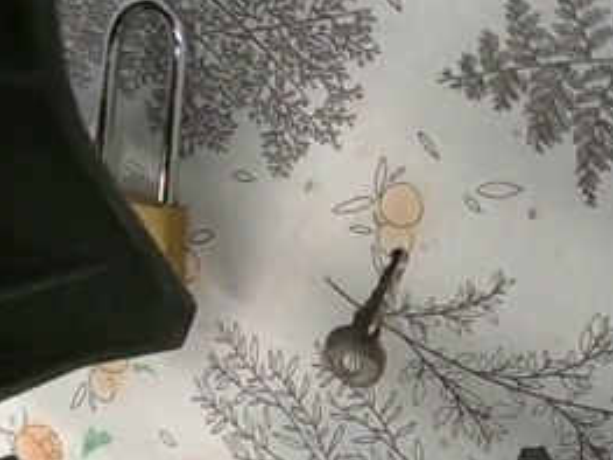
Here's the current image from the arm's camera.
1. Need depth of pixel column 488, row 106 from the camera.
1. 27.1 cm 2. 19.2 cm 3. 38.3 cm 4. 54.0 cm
2
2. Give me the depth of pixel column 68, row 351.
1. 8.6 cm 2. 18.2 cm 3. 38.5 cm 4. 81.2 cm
2
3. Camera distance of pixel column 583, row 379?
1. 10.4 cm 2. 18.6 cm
2
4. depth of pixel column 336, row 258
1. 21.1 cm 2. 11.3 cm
1
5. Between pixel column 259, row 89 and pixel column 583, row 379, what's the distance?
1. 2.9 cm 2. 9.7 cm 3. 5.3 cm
2
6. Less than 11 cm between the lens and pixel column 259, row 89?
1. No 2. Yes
1
